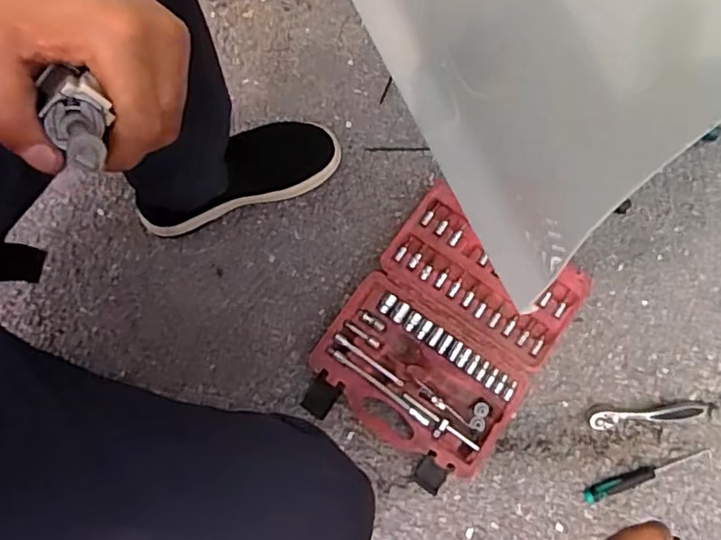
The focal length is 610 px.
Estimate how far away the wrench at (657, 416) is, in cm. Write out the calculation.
Opposite edges: (587, 420), (711, 408)
Actual size across the view ~ 15.4 cm
Size in pixels = sqrt((711 - 587)**2 + (420 - 408)**2) = 125 px
Depth = focal length * actual size / size in pixels = 610 * 15.4 / 125 = 75.2 cm
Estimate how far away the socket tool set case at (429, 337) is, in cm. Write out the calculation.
Opposite edges: (576, 266), (430, 494)
Actual size across the view ~ 34.6 cm
Size in pixels = sqrt((576 - 430)**2 + (494 - 266)**2) = 271 px
Depth = focal length * actual size / size in pixels = 610 * 34.6 / 271 = 77.9 cm
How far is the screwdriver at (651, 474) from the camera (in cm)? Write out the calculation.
Opposite edges: (582, 498), (710, 449)
Actual size across the view ~ 16.5 cm
Size in pixels = sqrt((710 - 582)**2 + (498 - 449)**2) = 137 px
Depth = focal length * actual size / size in pixels = 610 * 16.5 / 137 = 73.5 cm
